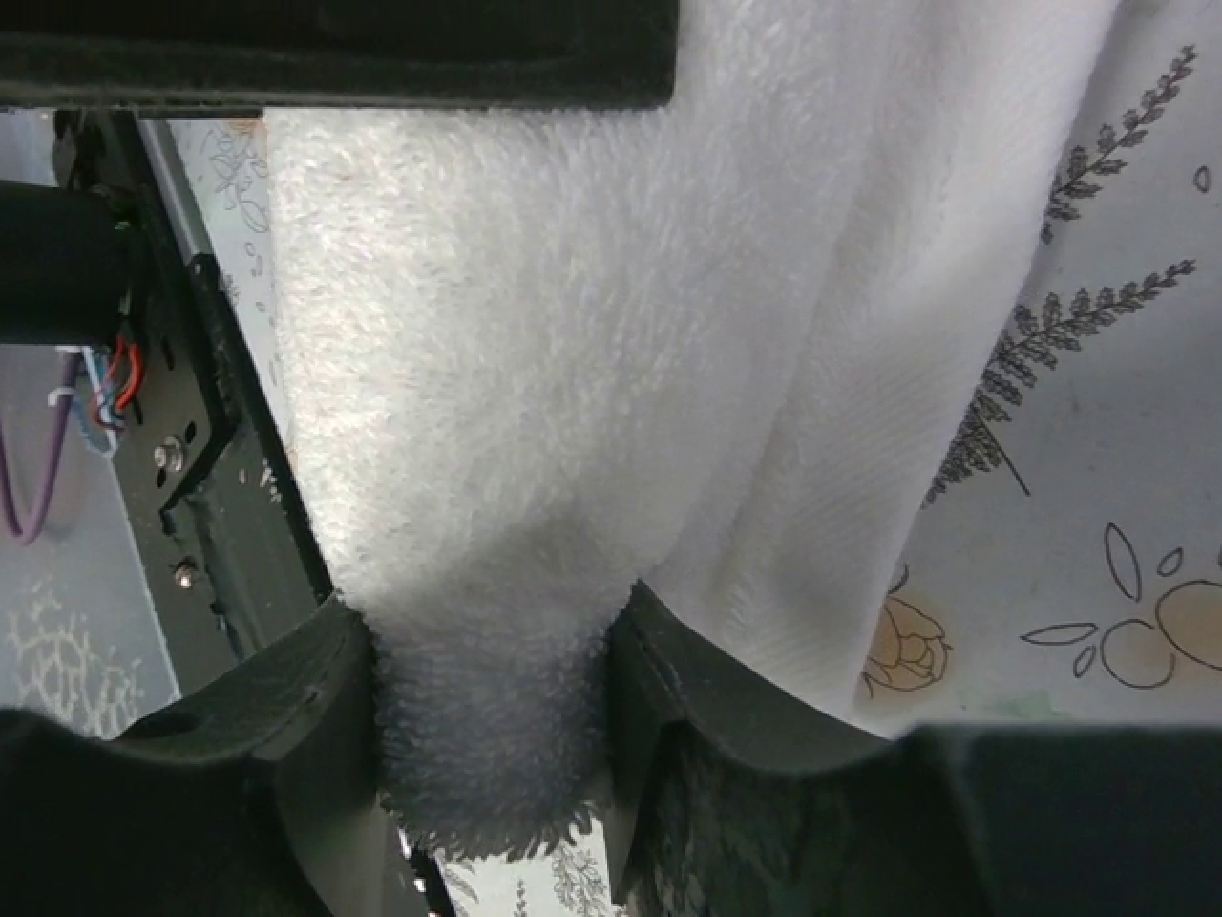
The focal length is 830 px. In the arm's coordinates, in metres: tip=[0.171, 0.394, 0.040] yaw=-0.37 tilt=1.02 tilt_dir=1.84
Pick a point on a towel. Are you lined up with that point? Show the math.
Towel: pixel (646, 316)
Where the gripper would land if lowered vertically: (640, 530)
Error right in the picture ≈ 0.045 m
Error up in the picture ≈ 0.042 m
Picture right, in the arm's axes = (cos(yaw), sin(yaw)) = (cos(-0.37), sin(-0.37)) = (0.932, -0.362)
Picture up, in the arm's axes = (-sin(yaw), cos(yaw)) = (0.362, 0.932)
Move = error right × picture right + error up × picture up = 0.045 × (0.932, -0.362) + 0.042 × (0.362, 0.932) = (0.057, 0.023) m
Target = tip + move = (0.171, 0.394) + (0.057, 0.023) = (0.228, 0.417) m
Distance to move = √(0.057² + 0.023²) = 0.061 m
Lined up (within 0.02 m)? 0.061 ≥ 0.02, so no
